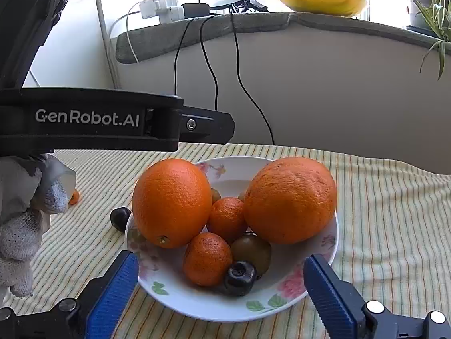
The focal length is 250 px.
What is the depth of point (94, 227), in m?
0.25
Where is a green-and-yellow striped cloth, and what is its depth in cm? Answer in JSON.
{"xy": [425, 241], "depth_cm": 17.5}
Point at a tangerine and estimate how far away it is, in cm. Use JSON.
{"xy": [172, 194], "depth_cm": 16.5}
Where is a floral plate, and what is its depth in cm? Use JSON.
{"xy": [280, 288], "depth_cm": 15.1}
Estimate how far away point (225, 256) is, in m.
0.16
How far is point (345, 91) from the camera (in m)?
0.38
